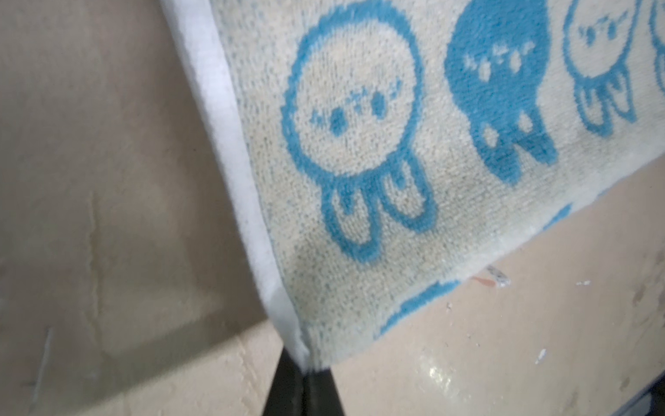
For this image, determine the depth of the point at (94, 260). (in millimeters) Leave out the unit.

79

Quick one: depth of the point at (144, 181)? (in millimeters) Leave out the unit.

79

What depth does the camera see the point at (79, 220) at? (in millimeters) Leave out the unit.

75

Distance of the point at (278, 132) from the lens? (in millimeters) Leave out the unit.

77

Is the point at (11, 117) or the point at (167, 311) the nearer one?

point at (11, 117)

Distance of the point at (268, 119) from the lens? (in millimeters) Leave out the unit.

75

